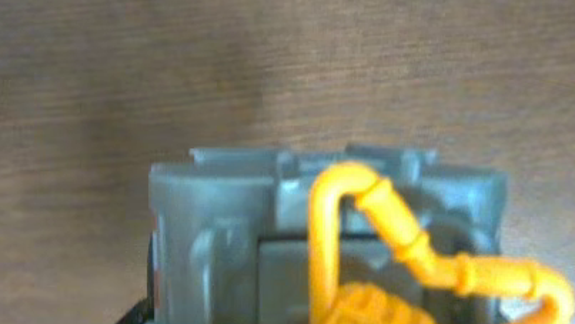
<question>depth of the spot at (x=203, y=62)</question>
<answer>Maybe 0.178 metres.</answer>
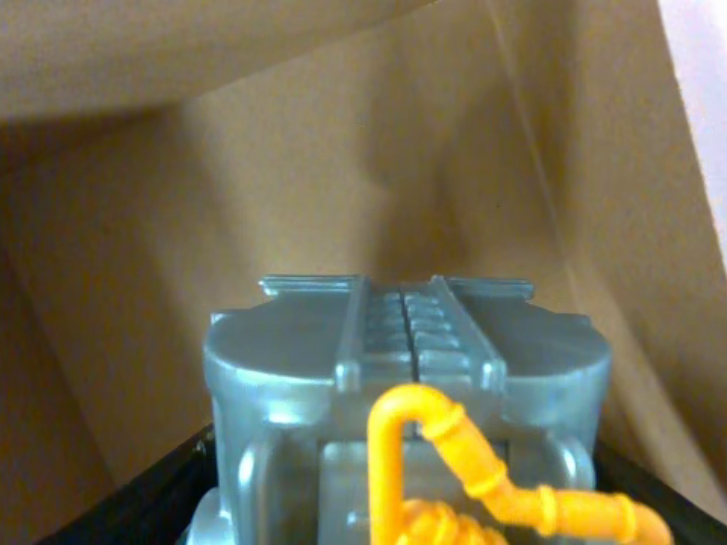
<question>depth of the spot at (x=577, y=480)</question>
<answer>Maybe 0.063 metres.</answer>
